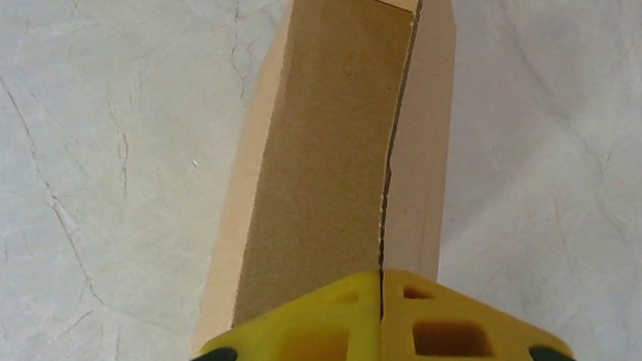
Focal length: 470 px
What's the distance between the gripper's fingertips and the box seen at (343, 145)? ~2.1 inches
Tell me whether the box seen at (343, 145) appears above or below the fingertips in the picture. above
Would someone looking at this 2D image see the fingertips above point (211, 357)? yes
